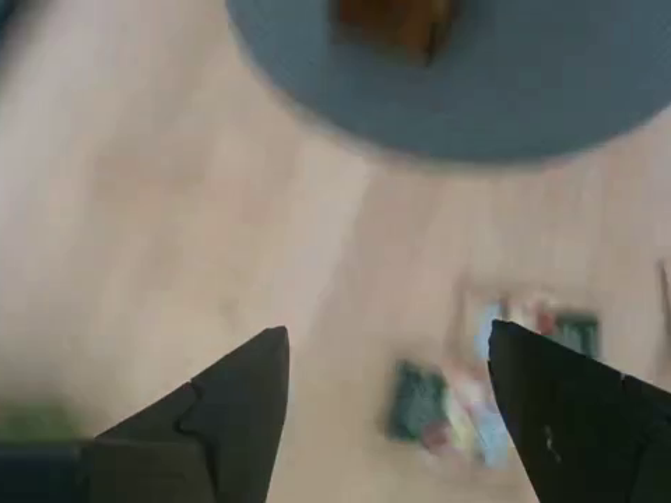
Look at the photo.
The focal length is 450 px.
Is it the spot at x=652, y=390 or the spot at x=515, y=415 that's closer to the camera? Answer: the spot at x=652, y=390
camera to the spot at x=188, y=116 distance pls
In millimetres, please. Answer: 328 millimetres
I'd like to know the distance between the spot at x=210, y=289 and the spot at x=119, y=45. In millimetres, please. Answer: 213 millimetres
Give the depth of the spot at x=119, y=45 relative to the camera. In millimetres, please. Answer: 353 millimetres
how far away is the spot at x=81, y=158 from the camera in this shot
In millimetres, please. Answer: 330 millimetres
